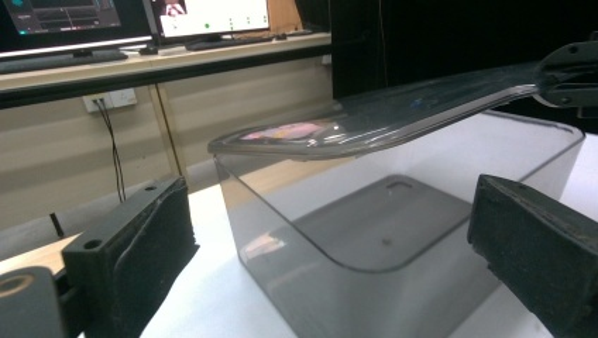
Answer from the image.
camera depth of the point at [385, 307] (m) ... 0.127
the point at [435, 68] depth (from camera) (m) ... 1.304
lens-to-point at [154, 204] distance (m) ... 0.074
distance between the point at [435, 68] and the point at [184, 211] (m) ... 1.435
